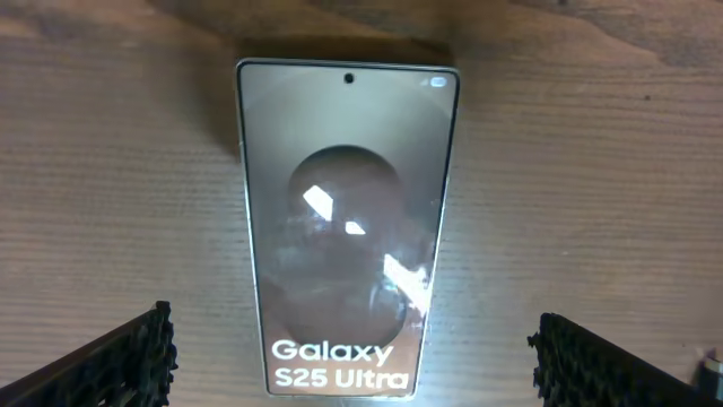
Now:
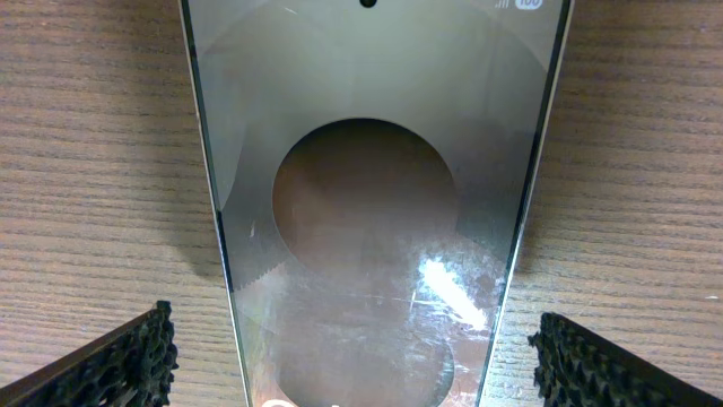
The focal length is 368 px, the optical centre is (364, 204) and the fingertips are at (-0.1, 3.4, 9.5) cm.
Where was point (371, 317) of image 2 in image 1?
[349, 273]
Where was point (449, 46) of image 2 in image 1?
[392, 104]
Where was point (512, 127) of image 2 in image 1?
[431, 150]
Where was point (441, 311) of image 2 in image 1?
[395, 266]
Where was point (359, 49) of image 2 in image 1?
[340, 105]
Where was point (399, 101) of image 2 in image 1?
[366, 135]
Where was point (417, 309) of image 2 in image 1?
[379, 265]
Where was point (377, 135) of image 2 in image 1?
[352, 155]
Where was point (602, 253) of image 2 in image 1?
[496, 228]
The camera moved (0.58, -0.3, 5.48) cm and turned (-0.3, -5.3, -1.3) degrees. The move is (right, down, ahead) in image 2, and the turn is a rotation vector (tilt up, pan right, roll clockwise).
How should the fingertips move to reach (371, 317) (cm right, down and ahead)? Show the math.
Same point in image 1: (349, 273)
Lens distortion: small
Without the rotation = (349, 273) rotated by (0.3, 5.3, 1.3) degrees = (382, 271)
Shift in y = 271 − 317 = -46 px
Pixels from centre = 271 − 204 = 67 px
Depth = (focal length × move down − pixels from centre × move ahead) ÷ shift = (368 × (-0.3) − 67 × 5.48) ÷ (-46) = (-110.4 − 367.16) ÷ (-46) = -477.56 ÷ (-46) = 10.4 cm
Right of the camera = (x − centre x) × depth ÷ focal length = (371 − 364) × 10.4 ÷ 368 = 0.2 cm
Down from the camera = (y − centre y) × depth ÷ focal length = (317 − 204) × 10.4 ÷ 368 = 3.2 cm
Offset = (right, down, depth) − fingertips = (0.2, 3.2, 10.4) − (-0.1, 3.4, 9.5) = (0.3, -0.2, 0.9) cm
If I closed now, would that point be between the fingertips? maybe
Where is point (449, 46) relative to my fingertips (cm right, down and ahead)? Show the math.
Same point in image 1: (392, 104)
Lens distortion: small
Without the rotation = (392, 104) rotated by (0.3, 5.3, 1.3) degrees = (429, 102)
Shift in y = 102 − 46 = 56 px
Pixels from centre = 102 − 204 = -102 px
Depth = (focal length × move down − pixels from centre × move ahead) ÷ shift = (368 × (-0.3) − (-102) × 5.48) ÷ 56 = (-110.4 − (-558.96)) ÷ 56 = 448.56 ÷ 56 = 8.0 cm
Right of the camera = (x − centre x) × depth ÷ focal length = (449 − 364) × 8.0 ÷ 368 = 1.8 cm
Down from the camera = (y − centre y) × depth ÷ focal length = (46 − 204) × 8.0 ÷ 368 = -3.4 cm
Offset = (right, down, depth) − fingertips = (1.8, -3.4, 8.0) − (-0.1, 3.4, 9.5) = (1.9, -6.8, -1.5) cm
If I closed now, would that point be between the fingertips? no
